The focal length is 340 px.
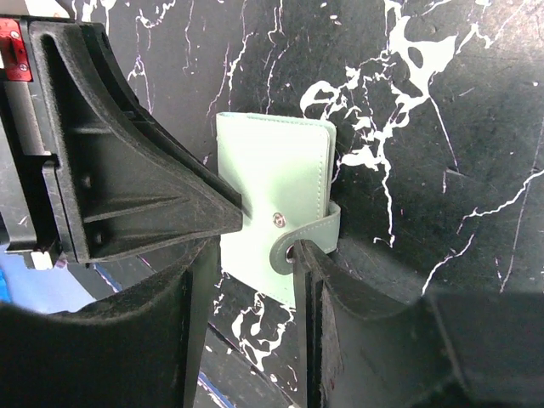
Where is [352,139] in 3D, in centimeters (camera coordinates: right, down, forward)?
(3.9, -3.3, 16.5)

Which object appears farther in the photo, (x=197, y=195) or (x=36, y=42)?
(x=197, y=195)

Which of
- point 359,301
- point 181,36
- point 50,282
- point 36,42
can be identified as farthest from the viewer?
point 50,282

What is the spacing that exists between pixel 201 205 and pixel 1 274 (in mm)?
713

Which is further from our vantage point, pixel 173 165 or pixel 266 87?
pixel 266 87

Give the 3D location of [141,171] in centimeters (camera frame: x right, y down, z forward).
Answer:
(-6.1, -1.7, 15.5)

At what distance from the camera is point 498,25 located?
0.396 feet

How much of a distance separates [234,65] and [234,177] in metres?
0.07

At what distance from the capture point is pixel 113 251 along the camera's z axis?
0.16m

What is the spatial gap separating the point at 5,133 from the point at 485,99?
179mm

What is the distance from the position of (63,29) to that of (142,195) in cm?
7.4

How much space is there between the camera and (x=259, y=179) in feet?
0.60

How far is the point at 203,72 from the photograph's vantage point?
20.8 cm

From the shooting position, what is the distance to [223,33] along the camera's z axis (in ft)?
0.63

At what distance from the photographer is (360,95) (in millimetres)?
157

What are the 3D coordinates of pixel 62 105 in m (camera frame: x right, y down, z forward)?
(-0.079, -0.038, 0.125)

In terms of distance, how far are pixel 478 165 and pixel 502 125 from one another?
0.057 feet

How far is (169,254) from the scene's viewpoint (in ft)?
0.95

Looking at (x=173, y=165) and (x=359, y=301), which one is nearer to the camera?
(x=359, y=301)

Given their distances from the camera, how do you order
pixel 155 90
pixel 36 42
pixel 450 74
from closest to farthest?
1. pixel 36 42
2. pixel 450 74
3. pixel 155 90

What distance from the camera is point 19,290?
63.2 centimetres

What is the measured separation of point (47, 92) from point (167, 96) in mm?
120

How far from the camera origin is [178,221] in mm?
173
